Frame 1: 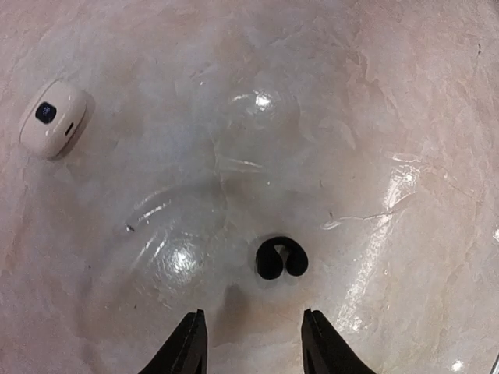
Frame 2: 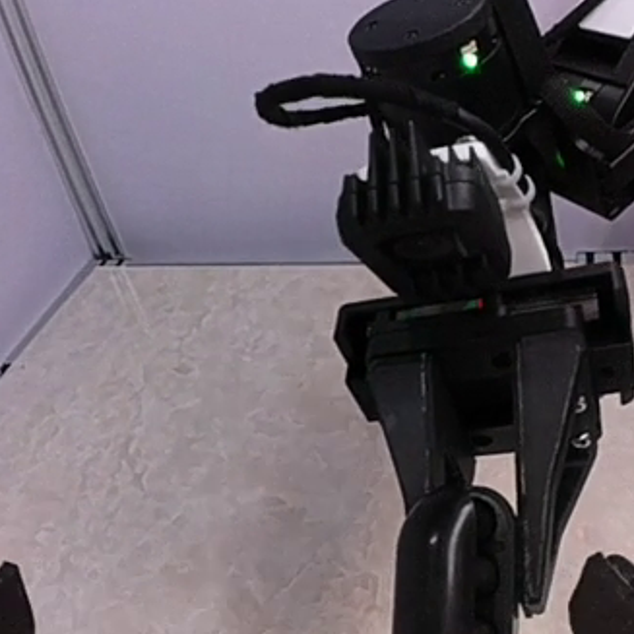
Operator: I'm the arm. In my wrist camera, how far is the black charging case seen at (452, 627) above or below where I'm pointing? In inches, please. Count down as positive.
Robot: +2.0
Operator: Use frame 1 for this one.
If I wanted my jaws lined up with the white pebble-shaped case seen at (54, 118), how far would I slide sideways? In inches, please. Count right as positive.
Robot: -4.7
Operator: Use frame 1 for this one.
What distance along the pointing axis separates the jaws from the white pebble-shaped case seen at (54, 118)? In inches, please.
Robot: 3.1
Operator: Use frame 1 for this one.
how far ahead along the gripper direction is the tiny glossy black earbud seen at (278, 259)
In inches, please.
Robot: 1.9
